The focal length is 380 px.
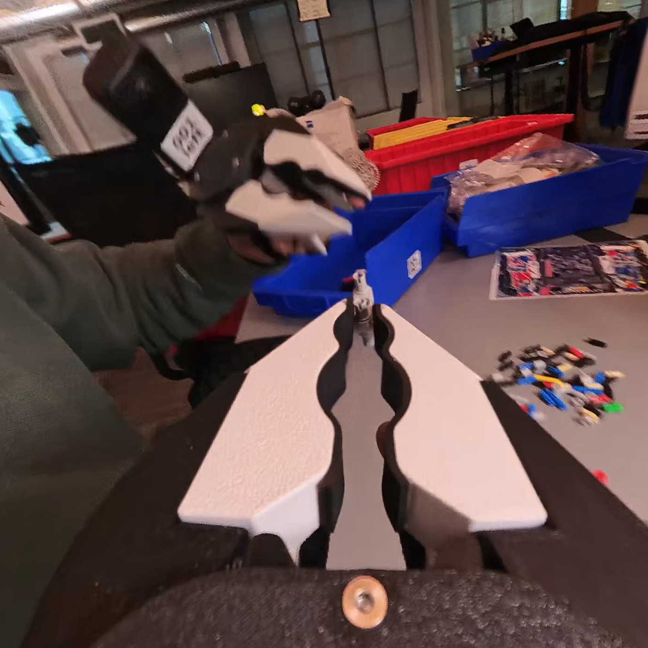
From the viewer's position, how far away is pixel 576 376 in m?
0.313

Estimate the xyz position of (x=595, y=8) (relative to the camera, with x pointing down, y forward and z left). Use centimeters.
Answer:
(-291.5, 330.5, -254.0)

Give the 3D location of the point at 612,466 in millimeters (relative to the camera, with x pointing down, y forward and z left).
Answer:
(101, 237, -206)

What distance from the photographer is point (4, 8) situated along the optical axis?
4.880 meters

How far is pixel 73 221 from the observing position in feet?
3.702

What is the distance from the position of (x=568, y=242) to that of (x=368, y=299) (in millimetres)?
566

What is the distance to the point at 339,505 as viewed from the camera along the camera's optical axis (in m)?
0.235

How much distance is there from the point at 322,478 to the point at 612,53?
164.58 inches

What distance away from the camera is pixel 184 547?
0.199ft

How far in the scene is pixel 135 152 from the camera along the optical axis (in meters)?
1.249

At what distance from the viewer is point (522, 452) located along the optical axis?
6.9cm

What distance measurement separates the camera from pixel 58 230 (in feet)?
5.833

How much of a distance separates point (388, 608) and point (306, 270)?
24.24 inches

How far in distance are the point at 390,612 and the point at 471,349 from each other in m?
0.383

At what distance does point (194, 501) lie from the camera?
0.222 ft

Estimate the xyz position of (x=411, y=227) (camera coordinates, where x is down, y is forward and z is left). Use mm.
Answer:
(-136, 526, -130)
